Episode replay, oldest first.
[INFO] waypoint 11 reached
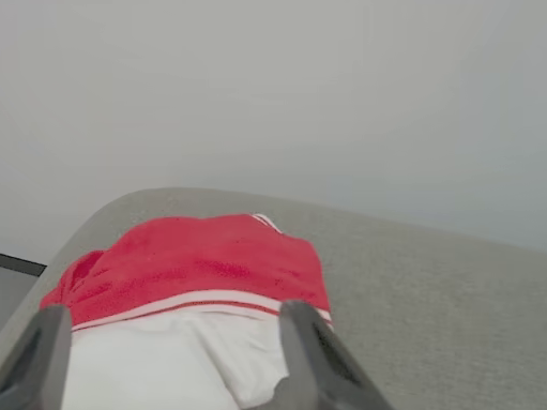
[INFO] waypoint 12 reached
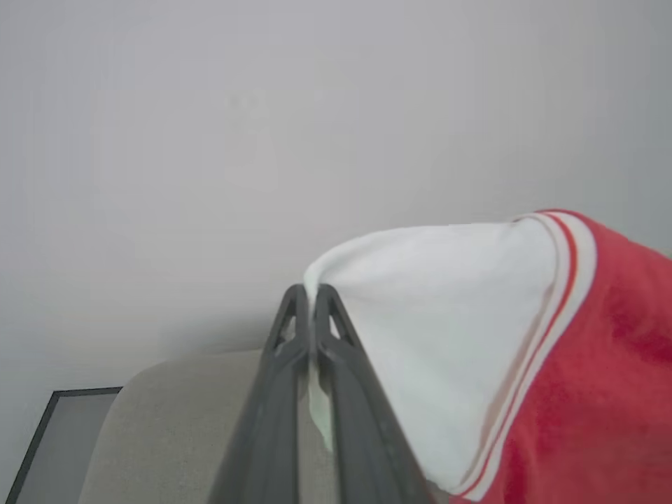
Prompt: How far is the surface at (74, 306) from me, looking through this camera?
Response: 21.3 inches

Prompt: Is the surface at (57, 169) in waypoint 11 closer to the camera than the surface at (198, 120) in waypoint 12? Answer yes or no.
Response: no

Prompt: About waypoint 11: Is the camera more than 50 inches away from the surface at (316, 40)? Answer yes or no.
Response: no

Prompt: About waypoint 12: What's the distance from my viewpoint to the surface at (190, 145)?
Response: 15.2 inches

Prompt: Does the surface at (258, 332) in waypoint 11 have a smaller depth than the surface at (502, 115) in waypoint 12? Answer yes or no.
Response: yes

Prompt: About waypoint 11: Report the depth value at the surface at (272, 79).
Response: 19.8 inches

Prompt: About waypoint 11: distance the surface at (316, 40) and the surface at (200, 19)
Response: 4.1 inches

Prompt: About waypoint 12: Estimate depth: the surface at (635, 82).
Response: 15.9 inches

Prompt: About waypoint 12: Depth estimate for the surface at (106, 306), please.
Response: 21.8 inches

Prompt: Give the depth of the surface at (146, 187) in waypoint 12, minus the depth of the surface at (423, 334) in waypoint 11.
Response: 3.3 inches

